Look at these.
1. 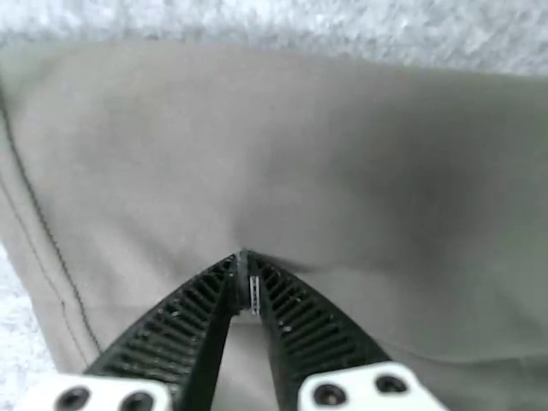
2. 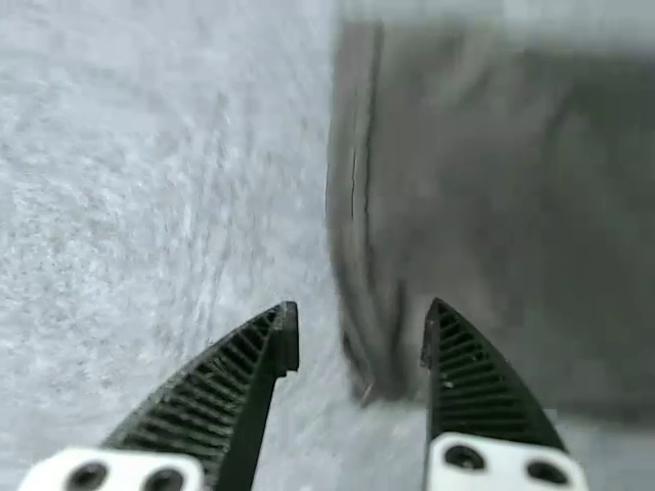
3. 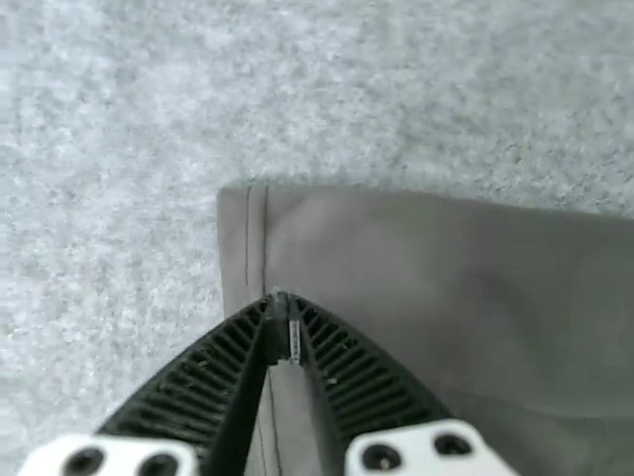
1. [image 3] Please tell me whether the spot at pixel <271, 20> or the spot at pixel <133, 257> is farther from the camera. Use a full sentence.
Between the spot at pixel <133, 257> and the spot at pixel <271, 20>, the one that lies farther from the camera is the spot at pixel <133, 257>.
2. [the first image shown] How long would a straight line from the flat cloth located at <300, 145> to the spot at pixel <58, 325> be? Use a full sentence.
The distance of the flat cloth located at <300, 145> from the spot at pixel <58, 325> is about 114 mm.
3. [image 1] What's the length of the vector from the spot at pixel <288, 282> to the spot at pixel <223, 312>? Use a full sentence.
As the crow flies, the spot at pixel <288, 282> to the spot at pixel <223, 312> is 23 mm.
